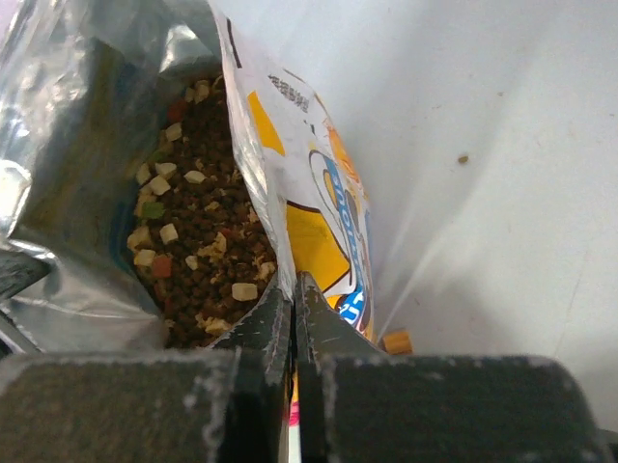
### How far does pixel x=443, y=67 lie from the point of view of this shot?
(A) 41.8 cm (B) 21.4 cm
(A) 41.8 cm

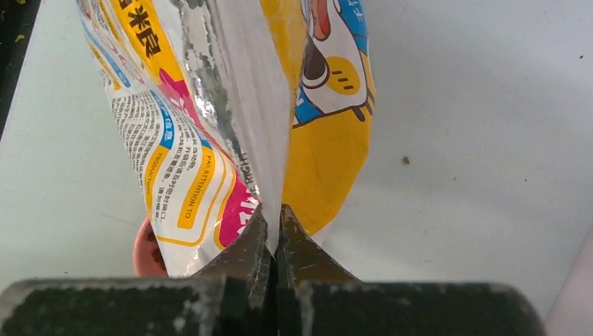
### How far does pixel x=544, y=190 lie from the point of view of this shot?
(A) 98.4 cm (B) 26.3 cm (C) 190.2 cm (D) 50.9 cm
(D) 50.9 cm

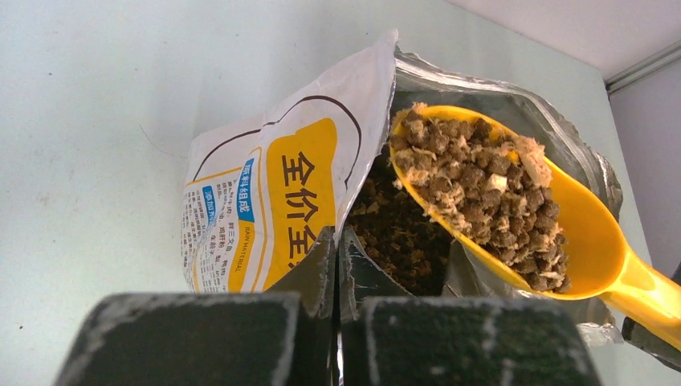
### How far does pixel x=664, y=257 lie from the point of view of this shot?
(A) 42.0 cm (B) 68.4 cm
(B) 68.4 cm

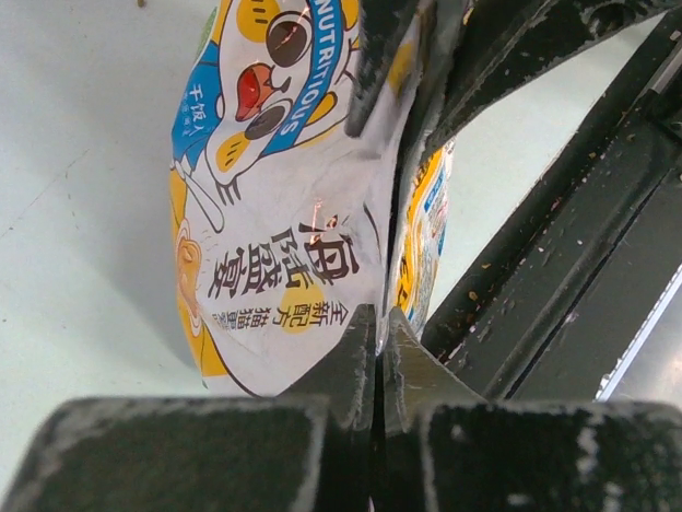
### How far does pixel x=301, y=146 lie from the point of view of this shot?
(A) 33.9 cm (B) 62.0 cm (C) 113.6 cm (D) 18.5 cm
(D) 18.5 cm

